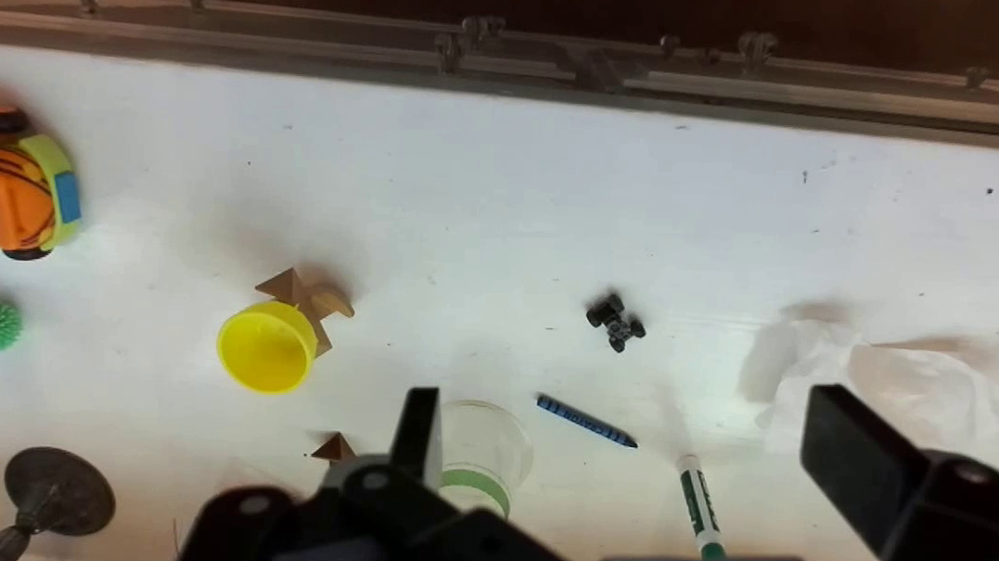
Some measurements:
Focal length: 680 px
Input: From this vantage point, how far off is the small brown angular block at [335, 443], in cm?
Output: Depth: 53.6 cm.
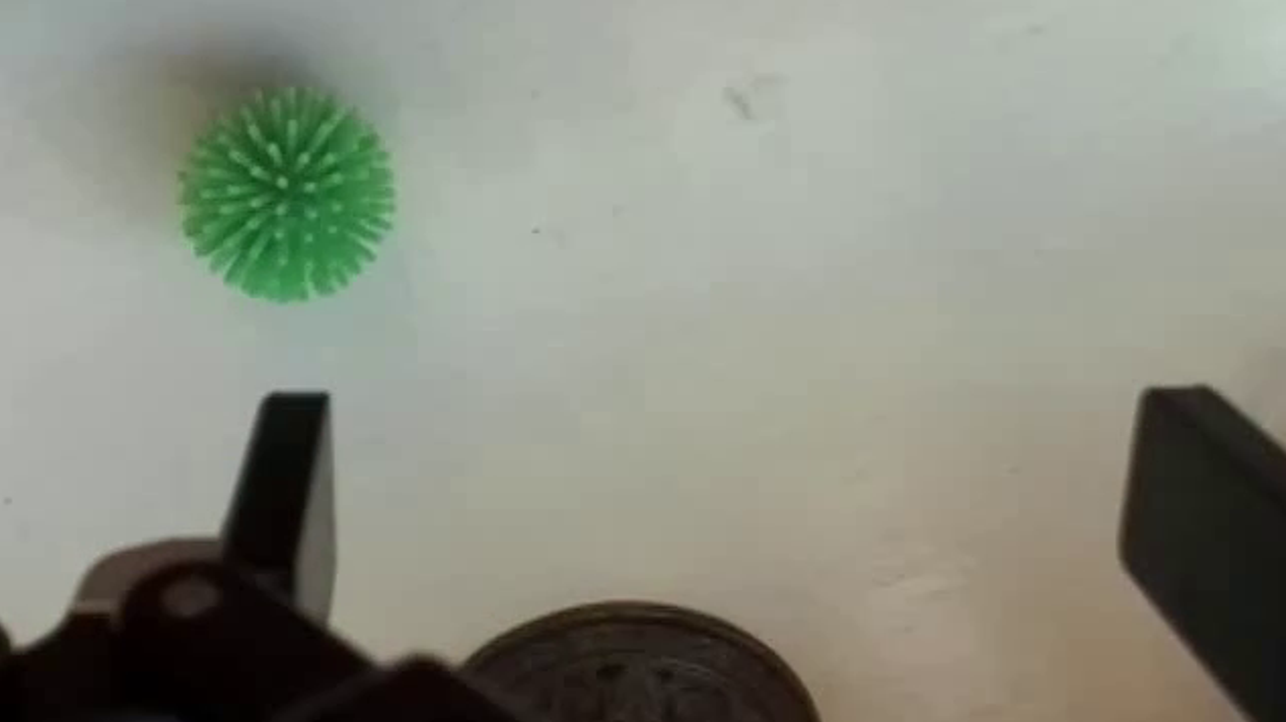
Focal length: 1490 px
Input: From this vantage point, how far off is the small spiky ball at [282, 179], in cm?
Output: Depth: 25.6 cm.
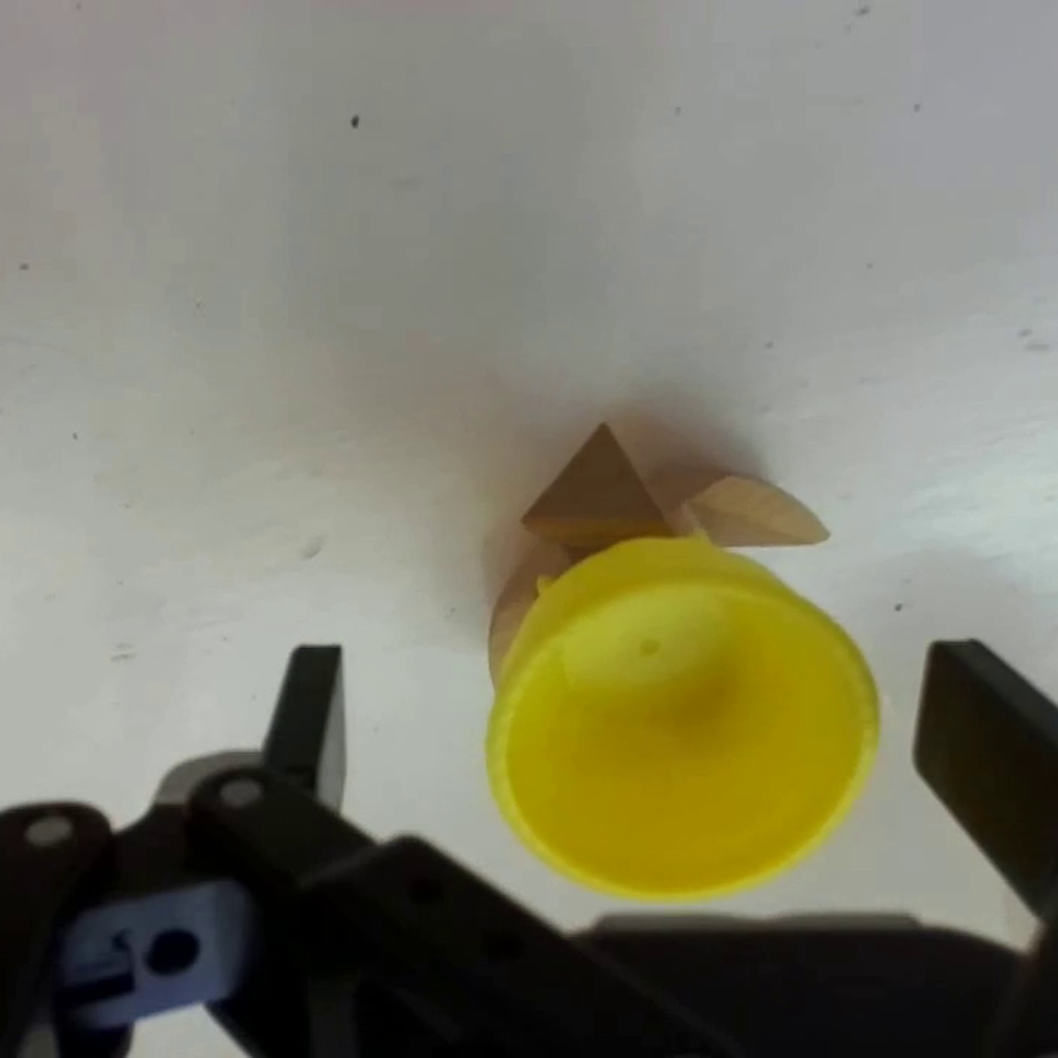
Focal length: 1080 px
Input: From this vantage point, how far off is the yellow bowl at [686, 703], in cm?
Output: Depth: 19.0 cm.
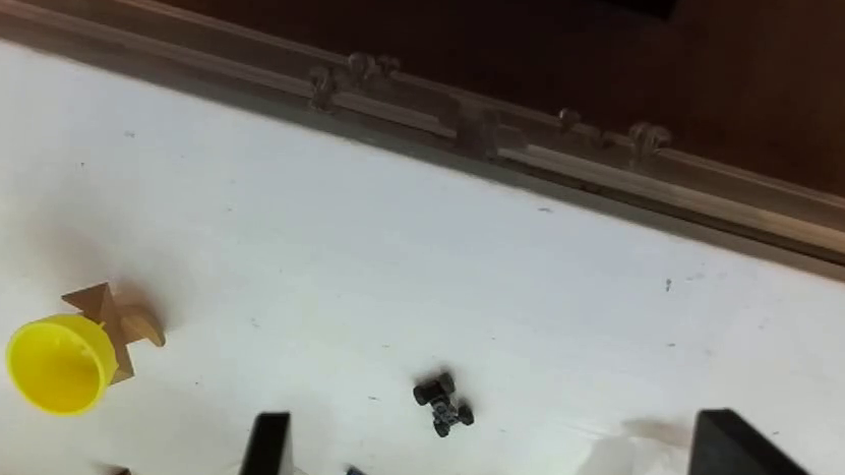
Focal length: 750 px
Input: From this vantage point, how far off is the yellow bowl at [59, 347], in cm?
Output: Depth: 44.4 cm.
